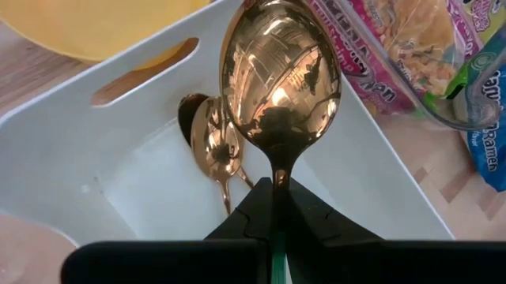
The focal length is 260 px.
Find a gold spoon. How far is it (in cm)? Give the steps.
Pixel: (217, 139)
Opposite edges: (199, 166), (243, 143)
Size in pixels = sqrt((243 - 199)**2 + (166 - 143)**2) = 50 px
Physical size ~ 3.1 cm
Depth = focal length * physical size / size in pixels = 260 * 3.1 / 50 = 16.1 cm
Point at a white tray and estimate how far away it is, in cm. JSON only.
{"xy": [103, 178], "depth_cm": 15.1}
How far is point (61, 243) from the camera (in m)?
0.149
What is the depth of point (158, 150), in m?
0.166
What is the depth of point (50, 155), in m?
0.108
